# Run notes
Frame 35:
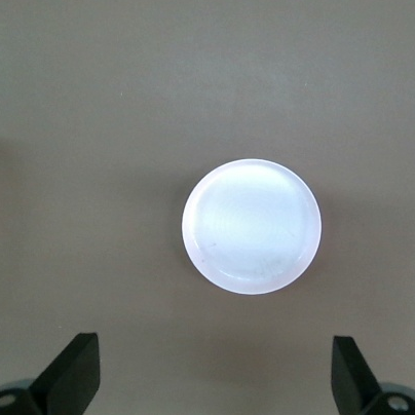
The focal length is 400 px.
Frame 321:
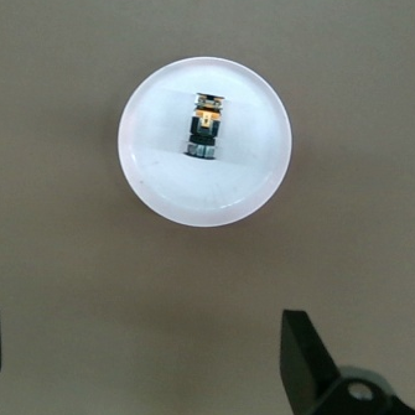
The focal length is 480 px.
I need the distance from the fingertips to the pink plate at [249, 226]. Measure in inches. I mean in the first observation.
15.0 inches
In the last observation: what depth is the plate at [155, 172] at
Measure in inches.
21.2 inches
